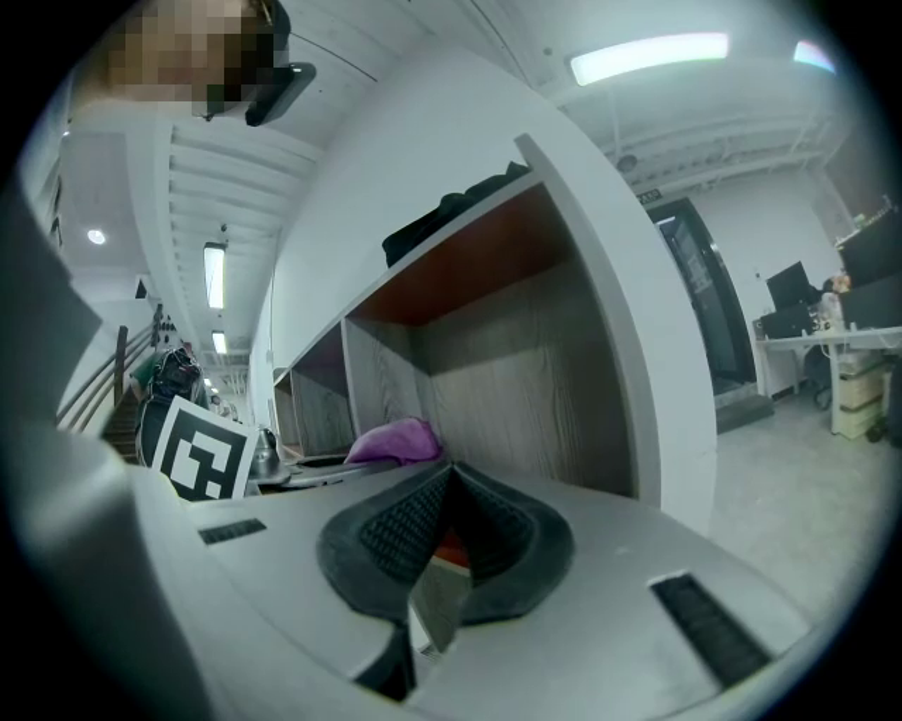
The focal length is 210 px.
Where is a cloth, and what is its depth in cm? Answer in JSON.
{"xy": [395, 441], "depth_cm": 19.5}
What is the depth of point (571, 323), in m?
0.21
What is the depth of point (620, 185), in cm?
16.9
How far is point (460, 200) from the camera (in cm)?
15.9
